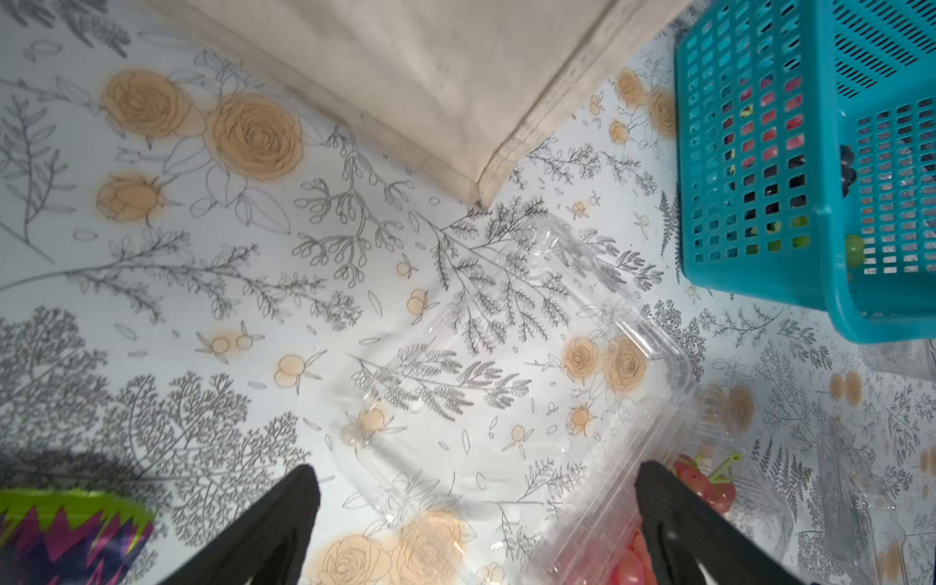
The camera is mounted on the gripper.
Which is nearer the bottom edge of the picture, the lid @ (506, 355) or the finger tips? the finger tips
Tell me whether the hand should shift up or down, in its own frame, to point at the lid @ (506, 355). down
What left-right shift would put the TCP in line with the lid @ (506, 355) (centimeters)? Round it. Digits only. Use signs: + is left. -2
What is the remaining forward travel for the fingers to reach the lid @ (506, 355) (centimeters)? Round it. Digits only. 10
